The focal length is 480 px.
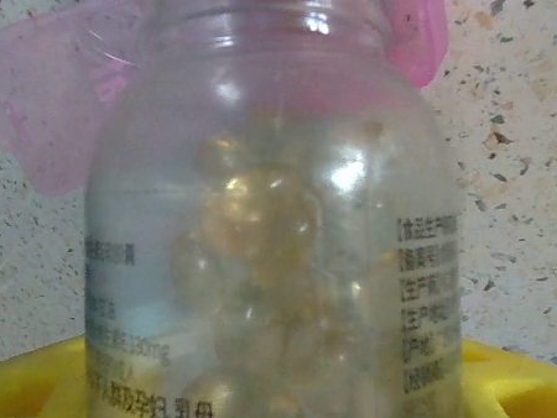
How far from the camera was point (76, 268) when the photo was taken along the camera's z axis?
21.2 cm

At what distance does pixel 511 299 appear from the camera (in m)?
0.117

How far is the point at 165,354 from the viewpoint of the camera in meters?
0.052

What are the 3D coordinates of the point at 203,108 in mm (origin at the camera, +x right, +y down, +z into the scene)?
(-9, -12, 55)

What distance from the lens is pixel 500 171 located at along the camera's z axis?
3.93 inches

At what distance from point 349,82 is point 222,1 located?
1.9 centimetres

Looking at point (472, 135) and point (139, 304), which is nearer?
point (139, 304)

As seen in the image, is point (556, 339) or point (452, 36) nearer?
point (452, 36)

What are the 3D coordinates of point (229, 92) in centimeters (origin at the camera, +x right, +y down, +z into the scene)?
(-0.6, -1.3, 5.5)

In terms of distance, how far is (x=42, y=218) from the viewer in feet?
0.661

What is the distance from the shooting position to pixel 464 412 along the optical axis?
0.065m

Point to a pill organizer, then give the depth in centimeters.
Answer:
(415, 5), 8.8 centimeters

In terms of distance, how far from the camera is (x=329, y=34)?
6.0 cm

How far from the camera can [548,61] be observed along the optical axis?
3.31 inches

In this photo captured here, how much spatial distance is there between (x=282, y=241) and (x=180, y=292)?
0.040 feet

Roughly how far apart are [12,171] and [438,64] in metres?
0.171

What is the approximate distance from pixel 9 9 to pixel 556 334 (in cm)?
17.5

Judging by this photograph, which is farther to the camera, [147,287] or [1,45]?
[1,45]
